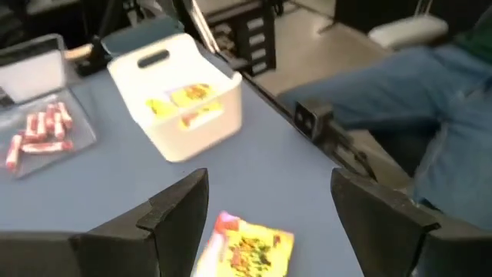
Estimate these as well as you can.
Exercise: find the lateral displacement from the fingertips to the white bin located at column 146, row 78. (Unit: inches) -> 7.2 in to the left
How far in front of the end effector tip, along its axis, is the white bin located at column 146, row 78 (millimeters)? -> 335 mm
